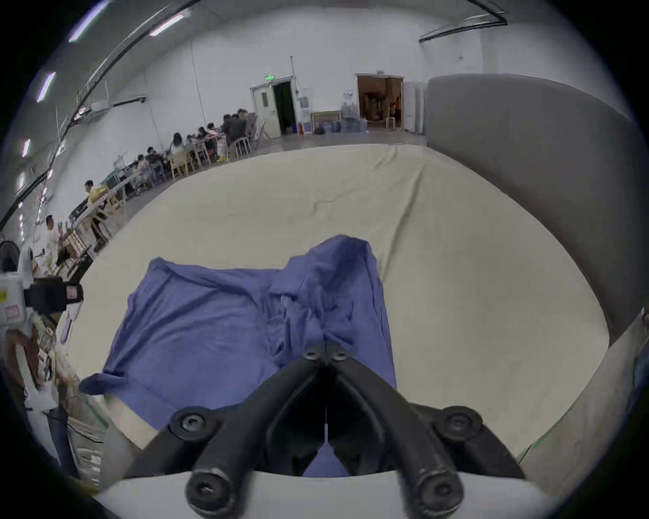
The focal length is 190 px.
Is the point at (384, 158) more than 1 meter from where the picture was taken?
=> no
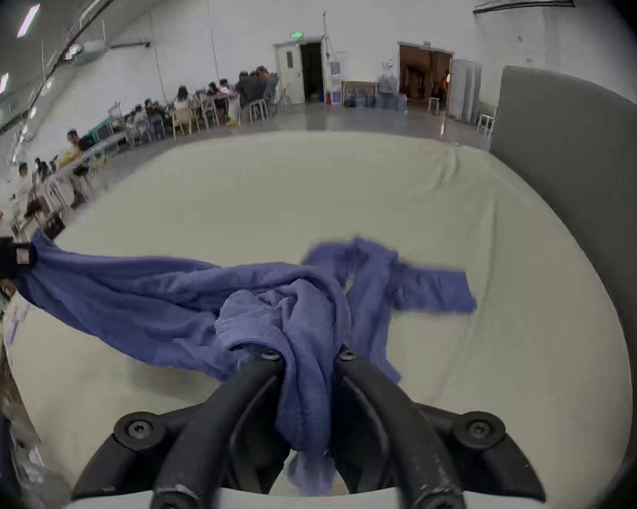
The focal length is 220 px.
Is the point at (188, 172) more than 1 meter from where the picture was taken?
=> no
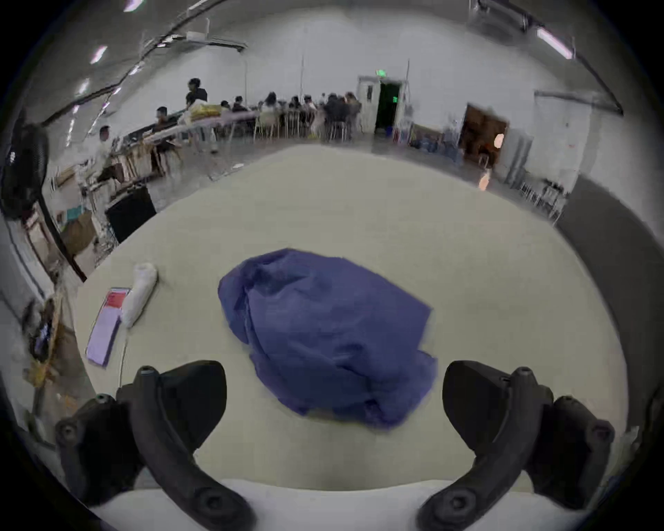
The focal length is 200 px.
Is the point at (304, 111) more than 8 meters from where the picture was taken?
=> no
